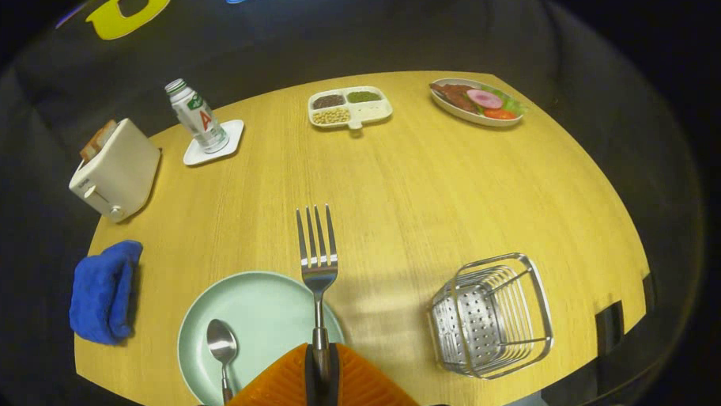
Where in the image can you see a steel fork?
(317, 256)

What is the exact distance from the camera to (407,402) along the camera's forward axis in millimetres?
69

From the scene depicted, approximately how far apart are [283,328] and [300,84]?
2.114 feet

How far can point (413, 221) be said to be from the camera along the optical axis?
1.071 feet

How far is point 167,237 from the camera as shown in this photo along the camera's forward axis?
0.330 m

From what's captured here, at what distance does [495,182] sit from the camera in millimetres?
359

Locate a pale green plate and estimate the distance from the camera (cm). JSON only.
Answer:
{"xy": [254, 315], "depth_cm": 24.8}

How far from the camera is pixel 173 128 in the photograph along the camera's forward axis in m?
0.537

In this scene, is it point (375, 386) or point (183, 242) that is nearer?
point (375, 386)

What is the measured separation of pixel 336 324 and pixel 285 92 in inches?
24.42

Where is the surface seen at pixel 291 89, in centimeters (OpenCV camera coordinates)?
(-16.5, -34.8, 59.0)

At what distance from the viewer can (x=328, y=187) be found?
1.214 ft

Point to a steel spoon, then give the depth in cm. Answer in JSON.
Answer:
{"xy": [222, 345], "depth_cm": 21.8}

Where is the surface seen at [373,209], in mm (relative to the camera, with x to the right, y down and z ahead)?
(18, 9, 341)

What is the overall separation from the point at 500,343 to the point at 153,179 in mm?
661

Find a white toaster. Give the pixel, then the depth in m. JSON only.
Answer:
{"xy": [116, 168], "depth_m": 0.270}

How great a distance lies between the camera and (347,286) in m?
0.278

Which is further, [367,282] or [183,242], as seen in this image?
[183,242]

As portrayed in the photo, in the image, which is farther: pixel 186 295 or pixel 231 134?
pixel 231 134

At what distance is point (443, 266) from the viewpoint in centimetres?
28.6

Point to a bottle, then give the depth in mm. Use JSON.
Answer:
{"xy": [195, 115], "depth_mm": 363}

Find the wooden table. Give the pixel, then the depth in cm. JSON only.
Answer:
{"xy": [413, 188], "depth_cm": 35.9}

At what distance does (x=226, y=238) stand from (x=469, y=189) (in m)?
0.364
